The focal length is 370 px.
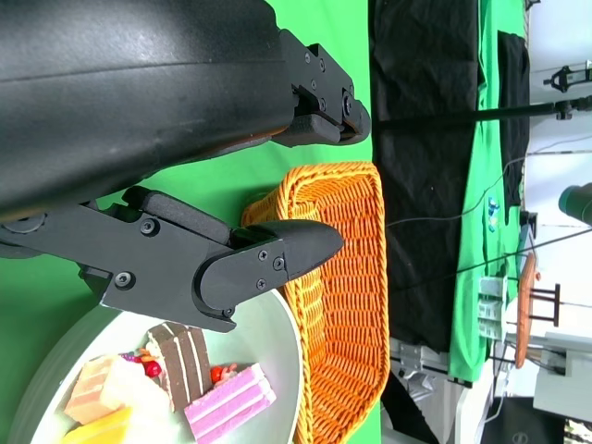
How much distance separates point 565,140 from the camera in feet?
5.136

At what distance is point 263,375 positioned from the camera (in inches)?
12.29

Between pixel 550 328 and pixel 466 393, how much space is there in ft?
2.106

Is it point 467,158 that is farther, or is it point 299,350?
point 467,158

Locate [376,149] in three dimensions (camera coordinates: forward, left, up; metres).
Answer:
(0.959, -0.194, 0.194)

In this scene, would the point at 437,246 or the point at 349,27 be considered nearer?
the point at 349,27

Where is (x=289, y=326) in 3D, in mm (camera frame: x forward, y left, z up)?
(297, 10, -84)

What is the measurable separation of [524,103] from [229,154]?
3.727ft

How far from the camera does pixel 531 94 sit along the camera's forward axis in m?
1.274

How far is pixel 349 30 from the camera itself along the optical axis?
0.529 meters

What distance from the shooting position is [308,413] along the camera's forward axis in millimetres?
317

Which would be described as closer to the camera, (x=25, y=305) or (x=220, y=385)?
(x=25, y=305)

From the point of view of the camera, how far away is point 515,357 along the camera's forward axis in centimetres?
102.2

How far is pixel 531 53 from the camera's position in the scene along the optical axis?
4.291 feet

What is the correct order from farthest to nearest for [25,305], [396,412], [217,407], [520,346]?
[396,412] → [520,346] → [217,407] → [25,305]

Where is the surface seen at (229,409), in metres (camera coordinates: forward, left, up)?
(0.289, 0.058, -0.150)

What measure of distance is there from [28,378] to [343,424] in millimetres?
294

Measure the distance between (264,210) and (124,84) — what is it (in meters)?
0.257

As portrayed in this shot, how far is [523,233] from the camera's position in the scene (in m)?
1.503

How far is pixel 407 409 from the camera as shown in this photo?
1.325 meters

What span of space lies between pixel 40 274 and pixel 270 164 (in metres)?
0.235

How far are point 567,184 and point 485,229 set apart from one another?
968 mm

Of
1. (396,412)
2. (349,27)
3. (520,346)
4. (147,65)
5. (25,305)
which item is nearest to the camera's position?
(147,65)
